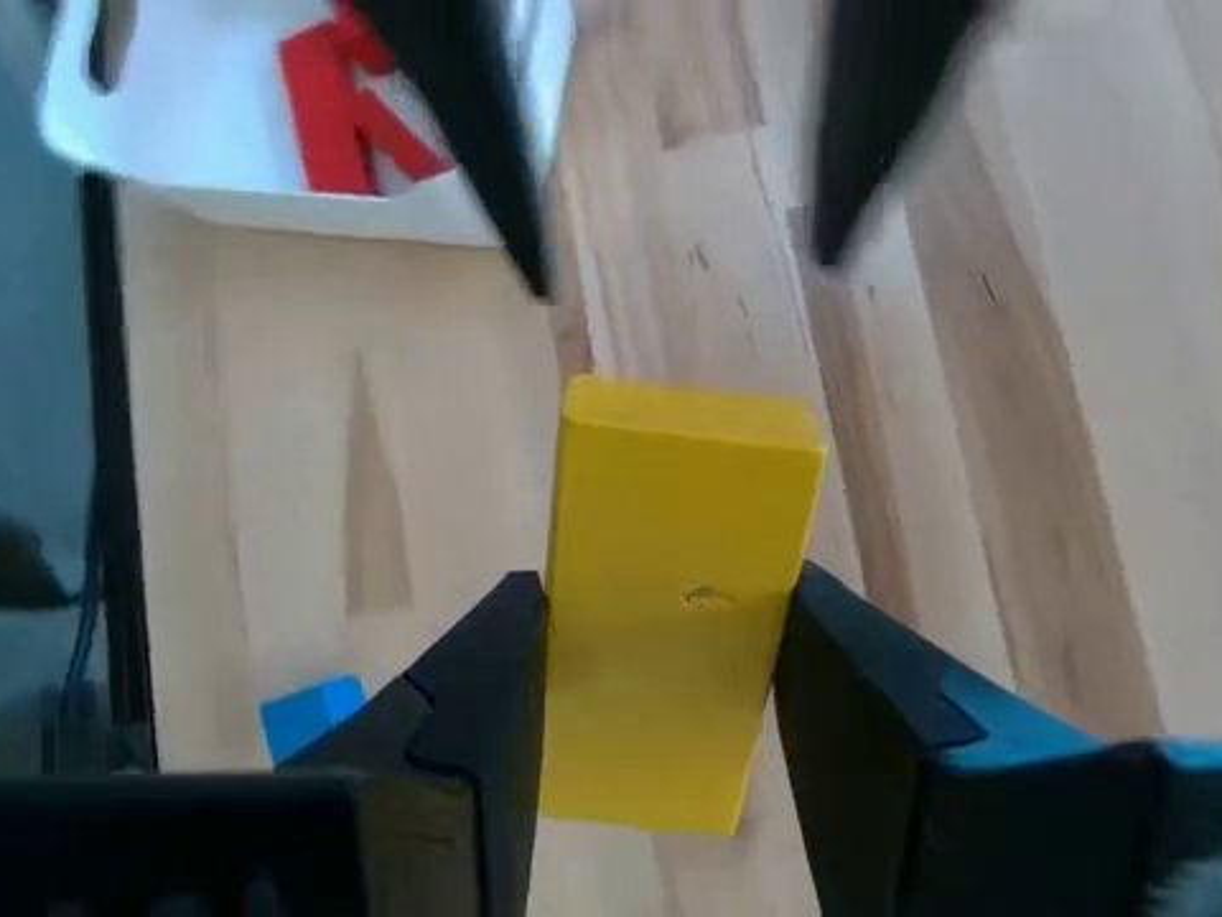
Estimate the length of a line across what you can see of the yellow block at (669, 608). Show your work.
Physical size ≈ 2.7 cm
Endpoints: (547, 594), (782, 622)
Size in the image = sqrt((782 - 547)^2 + (622 - 594)^2) = 237 px
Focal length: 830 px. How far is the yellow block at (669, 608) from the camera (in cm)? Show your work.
Distance = focal length * physical size / size in the image = 830 * 2.7 / 237 = 9.5 cm
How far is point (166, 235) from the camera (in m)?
0.406
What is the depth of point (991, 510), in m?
0.305
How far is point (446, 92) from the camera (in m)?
0.104
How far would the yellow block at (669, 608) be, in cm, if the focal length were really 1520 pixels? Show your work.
Distance = focal length * physical size / size in the image = 1520 * 2.7 / 237 = 17.3 cm
